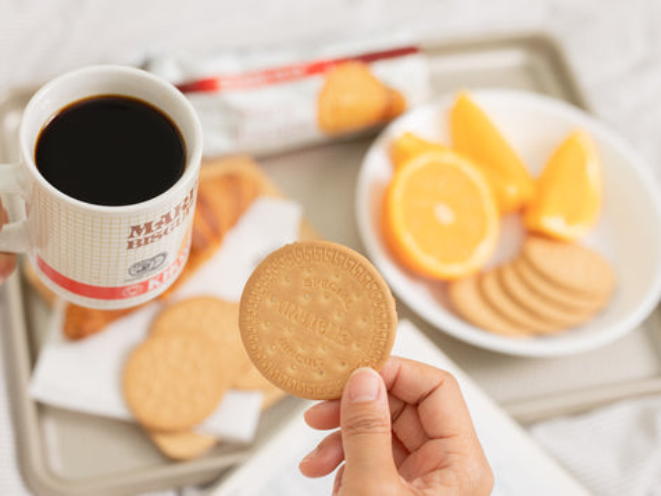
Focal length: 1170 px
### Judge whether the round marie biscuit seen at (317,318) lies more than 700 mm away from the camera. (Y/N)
N

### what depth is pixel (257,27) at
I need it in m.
The depth is 0.814 m.

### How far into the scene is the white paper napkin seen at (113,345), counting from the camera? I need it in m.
The white paper napkin seen at (113,345) sits about 0.682 m away.

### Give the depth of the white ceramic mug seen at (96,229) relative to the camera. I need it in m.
It's about 0.494 m away.

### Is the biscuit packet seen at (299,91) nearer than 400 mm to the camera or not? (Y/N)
N

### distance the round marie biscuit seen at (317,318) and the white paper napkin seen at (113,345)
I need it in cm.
It's about 20.9 cm.

